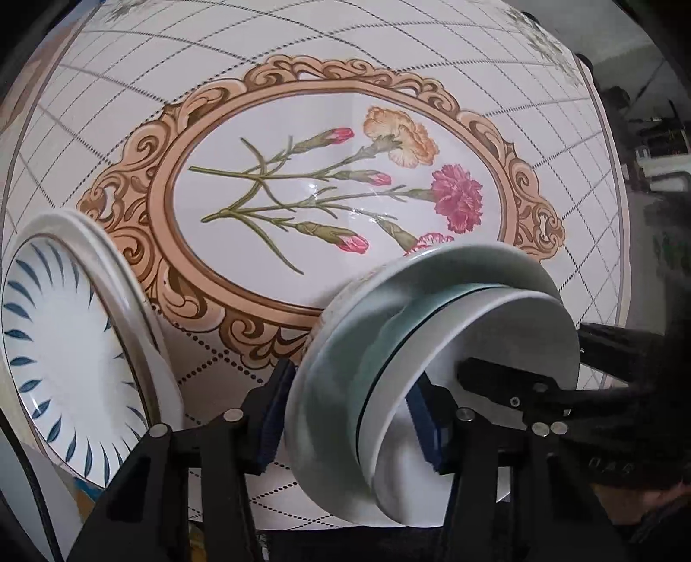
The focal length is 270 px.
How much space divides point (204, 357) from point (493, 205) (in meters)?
0.225

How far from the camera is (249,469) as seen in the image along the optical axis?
0.204 ft

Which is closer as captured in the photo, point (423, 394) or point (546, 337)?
point (423, 394)

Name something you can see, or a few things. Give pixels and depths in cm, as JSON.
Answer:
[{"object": "flowered tablecloth", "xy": [303, 130], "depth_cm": 13.8}]

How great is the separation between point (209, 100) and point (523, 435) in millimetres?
236

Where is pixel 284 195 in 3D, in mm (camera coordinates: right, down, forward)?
(-36, -56, 141)

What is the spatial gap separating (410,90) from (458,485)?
0.217 m

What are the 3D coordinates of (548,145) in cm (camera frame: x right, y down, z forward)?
(20.1, -14.7, 17.5)

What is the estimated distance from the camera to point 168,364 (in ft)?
0.341

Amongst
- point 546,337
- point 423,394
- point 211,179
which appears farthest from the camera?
point 211,179

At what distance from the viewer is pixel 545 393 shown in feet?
0.276

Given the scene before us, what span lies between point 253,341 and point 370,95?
0.578 feet

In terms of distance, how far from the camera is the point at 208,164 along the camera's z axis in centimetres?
13.0

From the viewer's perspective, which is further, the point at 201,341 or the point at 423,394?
the point at 201,341

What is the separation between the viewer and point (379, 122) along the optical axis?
5.70 inches

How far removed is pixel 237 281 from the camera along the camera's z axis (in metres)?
0.142

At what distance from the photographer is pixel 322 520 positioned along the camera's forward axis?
0.175 meters

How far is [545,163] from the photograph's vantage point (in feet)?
0.577
